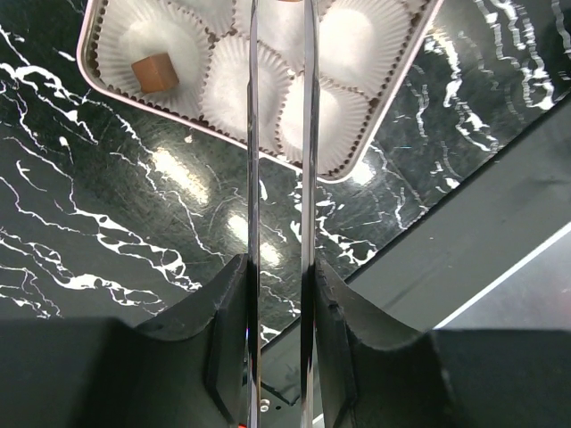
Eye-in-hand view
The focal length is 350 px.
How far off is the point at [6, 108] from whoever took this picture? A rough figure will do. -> 9 inches.
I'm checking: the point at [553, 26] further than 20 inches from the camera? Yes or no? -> No.
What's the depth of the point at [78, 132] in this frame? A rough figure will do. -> 10 inches.
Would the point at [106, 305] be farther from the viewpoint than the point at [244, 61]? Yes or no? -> Yes.
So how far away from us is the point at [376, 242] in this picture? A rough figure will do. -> 13 inches.
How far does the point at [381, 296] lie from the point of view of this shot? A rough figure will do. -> 14 inches.
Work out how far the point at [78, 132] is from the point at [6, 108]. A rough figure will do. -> 2 inches.
